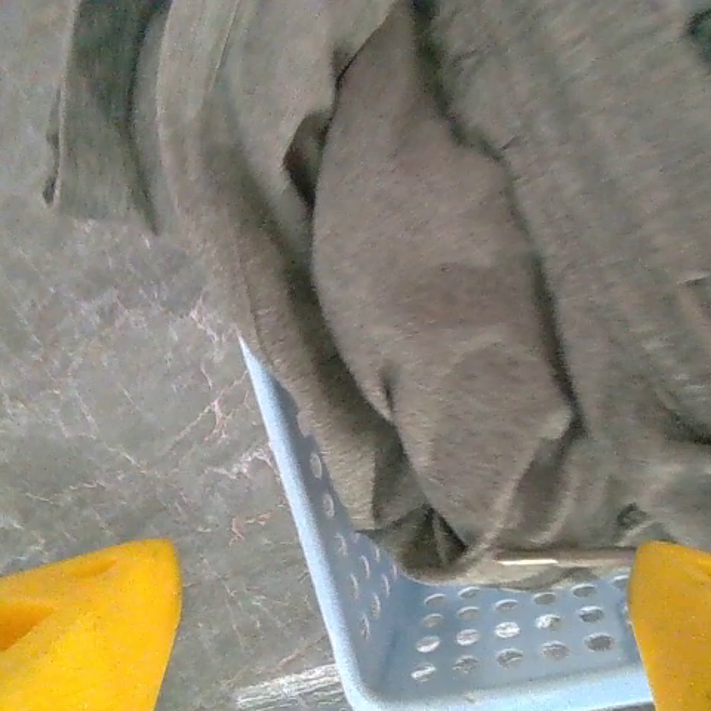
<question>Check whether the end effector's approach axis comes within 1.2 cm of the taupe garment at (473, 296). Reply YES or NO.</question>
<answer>NO</answer>
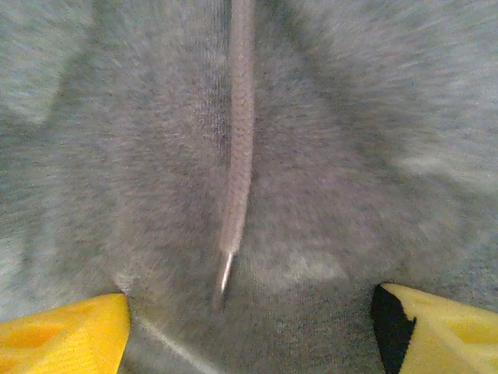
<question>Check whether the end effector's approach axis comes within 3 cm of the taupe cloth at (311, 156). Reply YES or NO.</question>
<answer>NO</answer>
